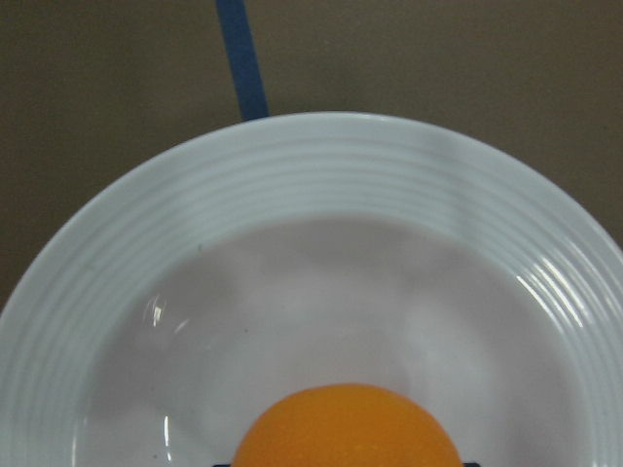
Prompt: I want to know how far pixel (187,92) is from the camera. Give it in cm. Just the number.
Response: 16.3

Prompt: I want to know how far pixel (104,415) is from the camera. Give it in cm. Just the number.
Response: 14.5

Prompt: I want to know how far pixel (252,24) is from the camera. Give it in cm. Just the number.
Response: 16.1

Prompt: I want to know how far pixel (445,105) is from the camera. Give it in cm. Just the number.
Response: 16.4

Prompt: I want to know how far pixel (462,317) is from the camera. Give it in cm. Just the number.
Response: 15.4

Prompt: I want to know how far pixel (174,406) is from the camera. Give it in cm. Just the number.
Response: 15.6

